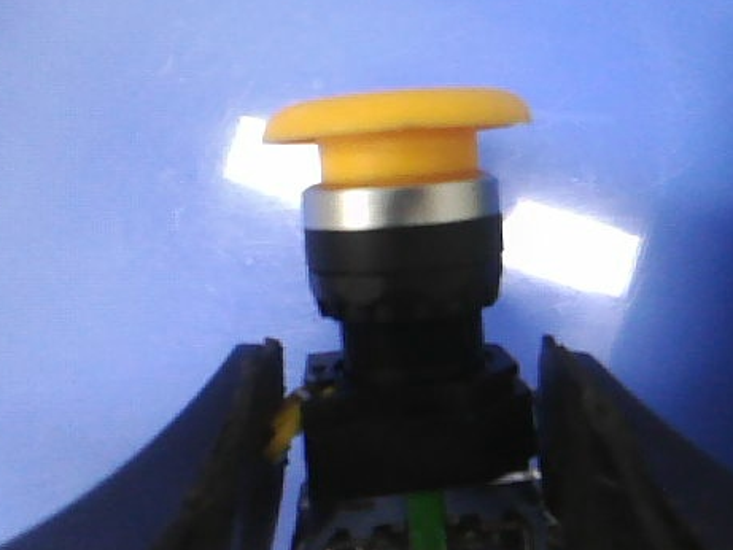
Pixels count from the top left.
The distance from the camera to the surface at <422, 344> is 11 cm.
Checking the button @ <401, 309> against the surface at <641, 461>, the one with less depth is the surface at <641, 461>.
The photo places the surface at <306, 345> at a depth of 18 cm.
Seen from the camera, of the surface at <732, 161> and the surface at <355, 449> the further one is the surface at <732, 161>.
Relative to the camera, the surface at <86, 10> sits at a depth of 18 cm.
